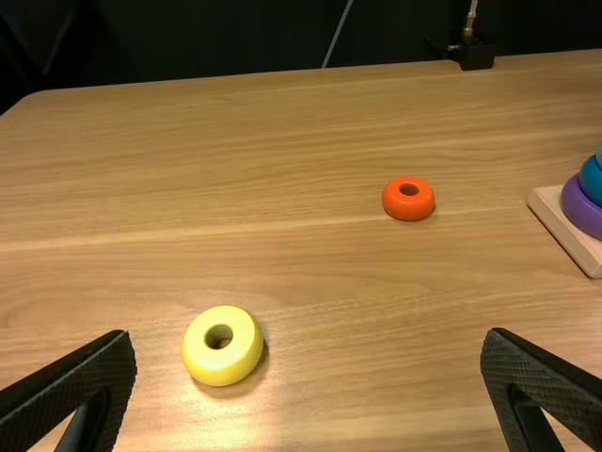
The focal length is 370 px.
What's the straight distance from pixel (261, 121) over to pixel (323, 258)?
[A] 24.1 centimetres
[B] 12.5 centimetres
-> [A]
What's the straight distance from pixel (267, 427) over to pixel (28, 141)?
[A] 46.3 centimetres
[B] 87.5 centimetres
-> [A]
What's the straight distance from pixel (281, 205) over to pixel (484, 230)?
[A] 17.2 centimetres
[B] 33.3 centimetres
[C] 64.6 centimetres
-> [A]
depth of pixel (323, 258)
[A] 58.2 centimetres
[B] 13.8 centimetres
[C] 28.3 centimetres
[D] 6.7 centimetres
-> [C]
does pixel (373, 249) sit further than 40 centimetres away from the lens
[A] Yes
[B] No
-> [B]
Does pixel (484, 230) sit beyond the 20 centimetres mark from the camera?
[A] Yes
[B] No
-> [A]
